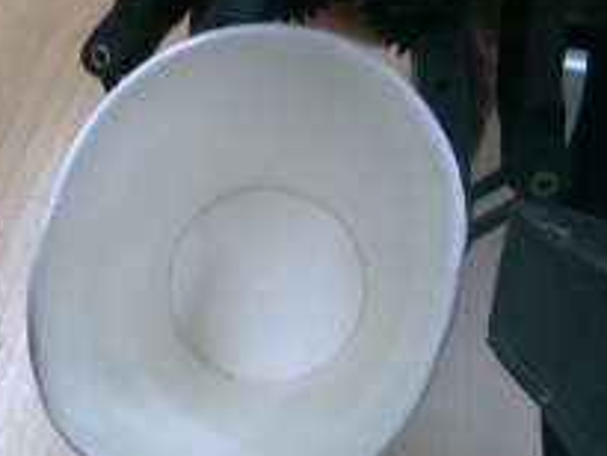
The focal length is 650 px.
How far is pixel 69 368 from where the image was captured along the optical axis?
0.348 ft

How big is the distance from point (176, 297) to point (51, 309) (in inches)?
1.08

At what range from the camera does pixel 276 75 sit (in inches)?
4.35

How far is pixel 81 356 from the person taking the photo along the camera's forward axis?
10.8cm

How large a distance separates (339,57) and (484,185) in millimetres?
59

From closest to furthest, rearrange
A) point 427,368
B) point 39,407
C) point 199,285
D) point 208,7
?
1. point 427,368
2. point 199,285
3. point 208,7
4. point 39,407

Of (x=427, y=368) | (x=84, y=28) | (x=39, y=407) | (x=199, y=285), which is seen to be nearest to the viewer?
(x=427, y=368)

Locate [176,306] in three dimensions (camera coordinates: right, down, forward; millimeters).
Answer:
(-25, 16, 125)

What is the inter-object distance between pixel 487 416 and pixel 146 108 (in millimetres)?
184

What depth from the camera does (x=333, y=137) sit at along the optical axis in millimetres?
116

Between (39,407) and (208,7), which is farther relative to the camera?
(39,407)

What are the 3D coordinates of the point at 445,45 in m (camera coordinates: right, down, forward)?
(0.029, -0.039, 0.143)

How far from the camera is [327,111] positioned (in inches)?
4.49

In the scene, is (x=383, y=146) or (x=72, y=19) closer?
(x=383, y=146)

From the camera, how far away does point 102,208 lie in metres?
0.113

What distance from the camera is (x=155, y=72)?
0.109m

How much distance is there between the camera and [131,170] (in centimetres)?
11.4

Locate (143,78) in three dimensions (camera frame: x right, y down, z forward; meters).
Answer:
(-0.028, -0.026, 0.108)

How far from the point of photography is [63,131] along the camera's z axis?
0.276 m

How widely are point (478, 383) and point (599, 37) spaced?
19.8cm

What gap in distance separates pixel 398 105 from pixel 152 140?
43 millimetres

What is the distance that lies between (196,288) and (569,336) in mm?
66
